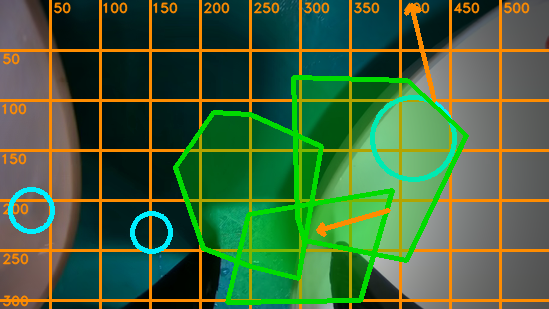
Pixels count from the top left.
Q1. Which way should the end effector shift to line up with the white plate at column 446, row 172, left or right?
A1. I'd say right.

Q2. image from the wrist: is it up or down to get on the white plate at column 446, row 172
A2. Up in the wrist-cam view.

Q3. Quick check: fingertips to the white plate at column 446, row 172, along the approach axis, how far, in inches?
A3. Approx. 0.5 inches.

